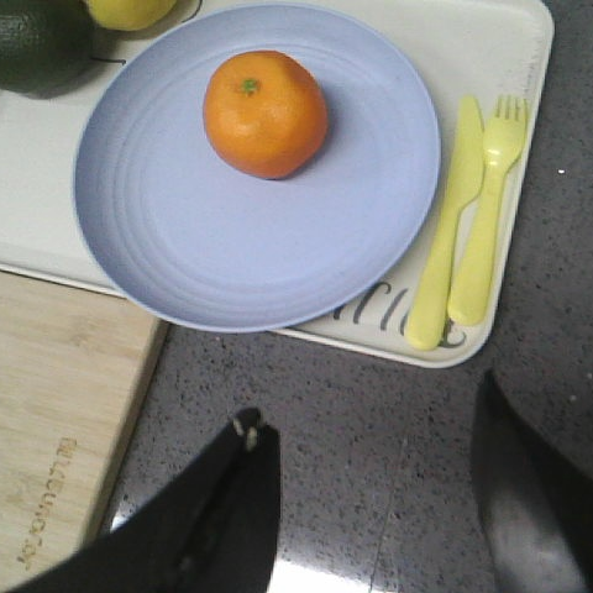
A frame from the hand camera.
**Is the gripper pointing at the orange tightly enough, meaning within 4 cm? Yes or no?**
no

**Fingertips: closer than 50 cm to the tray @ (483, 48)? Yes or no?**
yes

**In image terms, is the plate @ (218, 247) left of the end effector? Yes or no?**
yes

